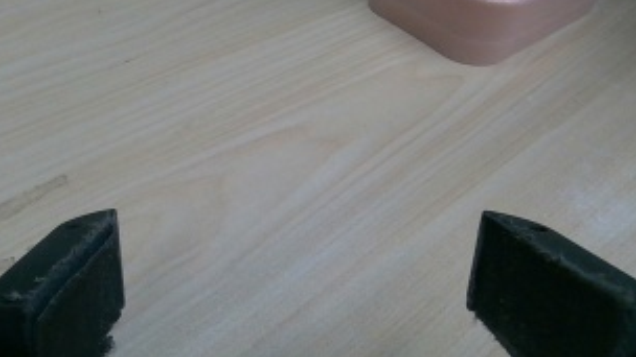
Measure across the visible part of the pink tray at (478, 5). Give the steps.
Actual span ≈ 11.8 cm
Edges: (375, 10), (586, 10)
Apparent span = 586 - 375 = 211 px
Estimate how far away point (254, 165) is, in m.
0.187
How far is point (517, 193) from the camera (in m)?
0.182
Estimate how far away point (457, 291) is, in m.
0.155
